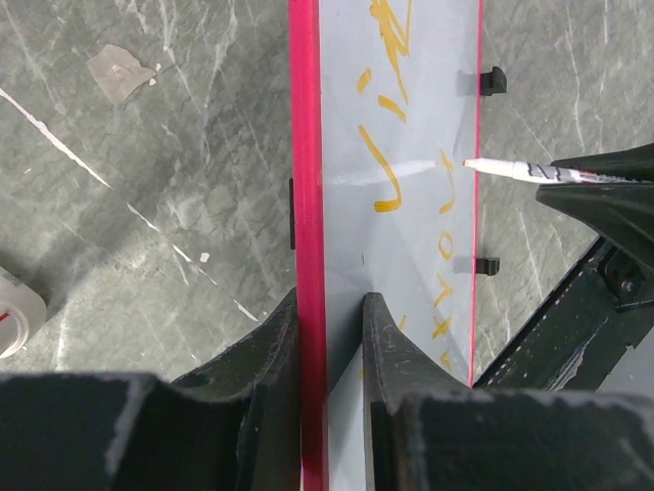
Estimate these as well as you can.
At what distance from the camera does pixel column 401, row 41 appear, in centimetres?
16.5 centimetres
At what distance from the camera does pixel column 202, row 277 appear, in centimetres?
32.0 centimetres
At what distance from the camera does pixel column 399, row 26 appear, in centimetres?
16.3 centimetres
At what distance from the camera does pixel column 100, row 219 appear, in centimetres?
29.8 centimetres
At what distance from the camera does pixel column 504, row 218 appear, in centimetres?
38.9 centimetres
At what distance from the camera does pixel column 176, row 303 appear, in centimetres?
31.7 centimetres
